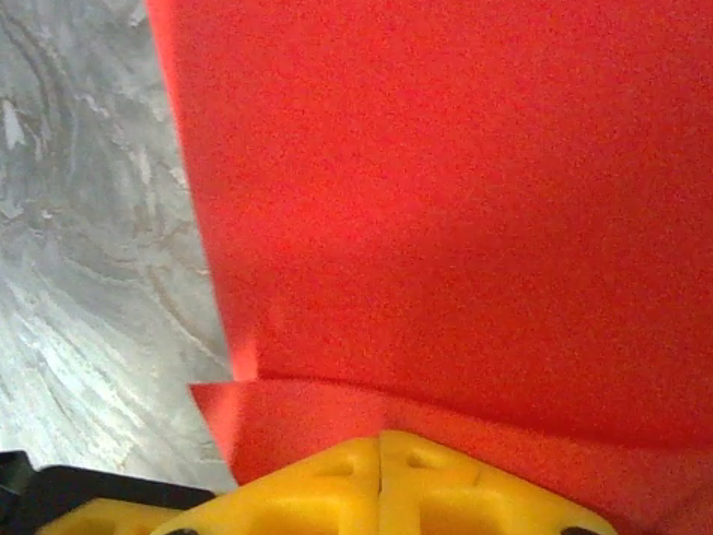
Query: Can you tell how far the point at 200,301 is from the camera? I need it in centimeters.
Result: 13.9 cm
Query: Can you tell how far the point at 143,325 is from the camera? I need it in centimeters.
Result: 16.6 cm
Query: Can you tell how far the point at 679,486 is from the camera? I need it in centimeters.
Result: 6.4 cm
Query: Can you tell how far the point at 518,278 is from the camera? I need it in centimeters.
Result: 7.3 cm
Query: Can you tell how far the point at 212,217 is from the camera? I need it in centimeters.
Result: 12.2 cm
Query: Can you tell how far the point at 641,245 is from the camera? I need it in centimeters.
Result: 6.2 cm
